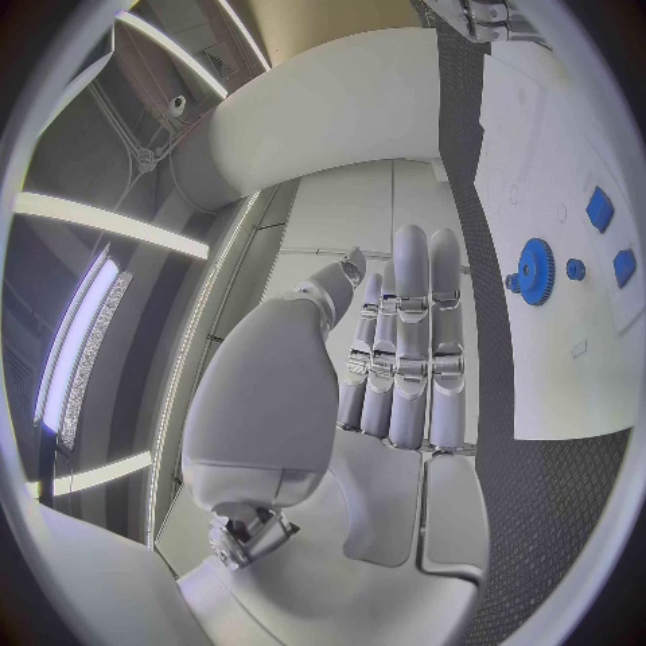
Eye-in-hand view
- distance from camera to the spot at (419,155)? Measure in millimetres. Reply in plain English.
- The spot at (419,155) sits 1146 mm from the camera.
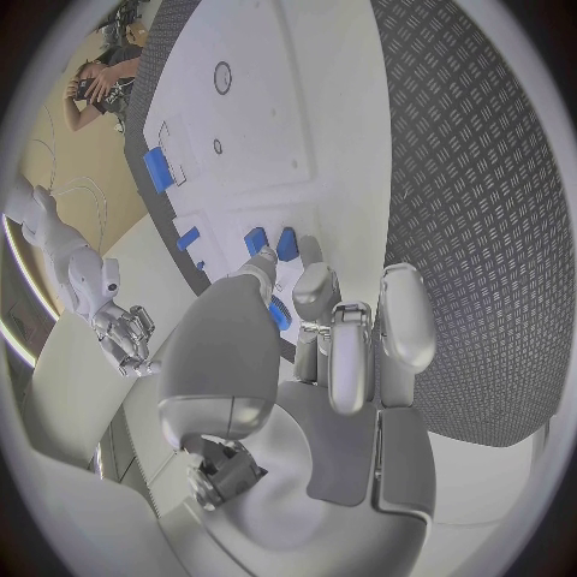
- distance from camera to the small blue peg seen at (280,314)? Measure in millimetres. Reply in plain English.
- The small blue peg seen at (280,314) sits 226 mm from the camera.
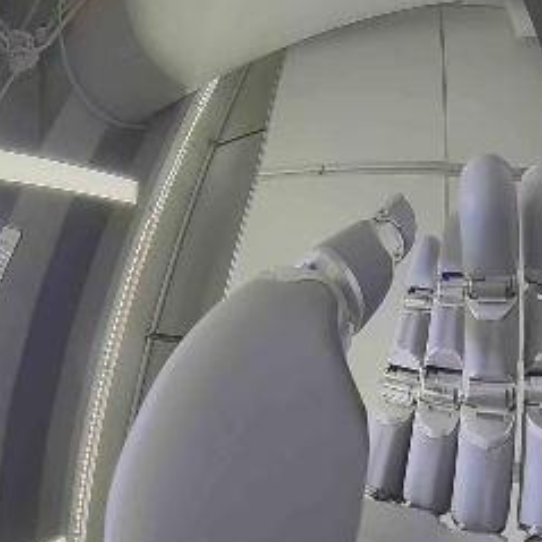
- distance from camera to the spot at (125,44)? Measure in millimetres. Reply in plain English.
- The spot at (125,44) sits 1527 mm from the camera.
